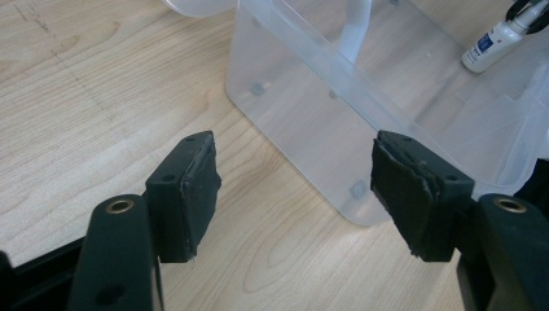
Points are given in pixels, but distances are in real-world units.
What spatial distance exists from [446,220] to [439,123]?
252mm

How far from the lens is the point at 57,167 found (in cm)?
17.5

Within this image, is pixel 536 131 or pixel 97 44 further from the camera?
pixel 97 44

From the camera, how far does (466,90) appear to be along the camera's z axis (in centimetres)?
32.6

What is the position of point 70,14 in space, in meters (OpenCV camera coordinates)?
(-0.164, -0.113, 0.224)

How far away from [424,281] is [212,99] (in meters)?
0.215

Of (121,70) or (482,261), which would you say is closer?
(482,261)

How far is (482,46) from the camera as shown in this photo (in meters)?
0.317

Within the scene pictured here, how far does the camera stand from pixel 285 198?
0.208 meters

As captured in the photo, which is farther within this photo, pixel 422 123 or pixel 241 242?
pixel 422 123

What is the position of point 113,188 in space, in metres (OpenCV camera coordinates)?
(-0.103, 0.021, 0.179)

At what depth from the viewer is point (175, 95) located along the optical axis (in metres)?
0.219

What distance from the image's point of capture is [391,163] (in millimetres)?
91

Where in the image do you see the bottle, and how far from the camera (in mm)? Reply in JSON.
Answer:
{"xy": [490, 43], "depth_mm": 309}

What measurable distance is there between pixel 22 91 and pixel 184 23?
0.435ft

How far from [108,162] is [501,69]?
42.1cm

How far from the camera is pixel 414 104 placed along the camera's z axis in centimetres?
29.0

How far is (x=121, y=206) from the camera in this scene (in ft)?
0.239
